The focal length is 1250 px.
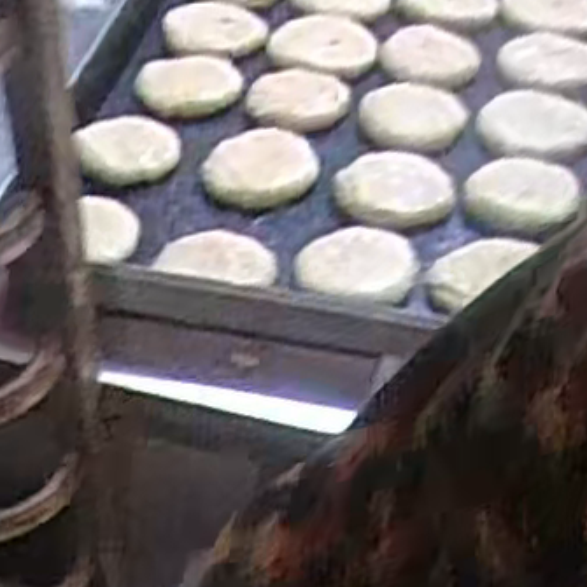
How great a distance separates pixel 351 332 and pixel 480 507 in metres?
0.54

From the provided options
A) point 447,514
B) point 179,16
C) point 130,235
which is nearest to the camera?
point 447,514

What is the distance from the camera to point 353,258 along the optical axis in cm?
85.0

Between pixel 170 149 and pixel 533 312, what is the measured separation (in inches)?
27.59

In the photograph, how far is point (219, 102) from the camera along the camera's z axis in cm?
101.7

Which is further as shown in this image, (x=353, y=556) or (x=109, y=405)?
(x=109, y=405)

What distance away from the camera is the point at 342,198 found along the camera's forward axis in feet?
2.94

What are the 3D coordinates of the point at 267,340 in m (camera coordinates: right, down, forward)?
(-0.017, 0.030, 0.795)

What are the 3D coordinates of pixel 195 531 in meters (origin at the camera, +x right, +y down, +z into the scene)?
(-0.070, 0.172, 0.890)

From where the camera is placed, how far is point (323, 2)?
3.775ft

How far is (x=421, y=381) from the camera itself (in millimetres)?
292

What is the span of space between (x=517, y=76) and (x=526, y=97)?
3.3 centimetres

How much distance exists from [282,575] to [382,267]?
58.2cm

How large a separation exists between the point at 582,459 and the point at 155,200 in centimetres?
68.9

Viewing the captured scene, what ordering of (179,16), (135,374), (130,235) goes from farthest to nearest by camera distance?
(179,16) > (130,235) > (135,374)

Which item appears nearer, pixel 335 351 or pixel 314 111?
pixel 335 351

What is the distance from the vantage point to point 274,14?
1.12 metres

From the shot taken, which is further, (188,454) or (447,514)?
(188,454)

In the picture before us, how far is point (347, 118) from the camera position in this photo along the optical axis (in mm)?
1000

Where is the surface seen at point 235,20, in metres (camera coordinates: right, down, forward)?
(-0.051, -0.233, 1.105)

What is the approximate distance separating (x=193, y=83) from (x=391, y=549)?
0.80m

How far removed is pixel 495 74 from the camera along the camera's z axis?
104.4 cm

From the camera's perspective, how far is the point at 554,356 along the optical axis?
25.3 centimetres
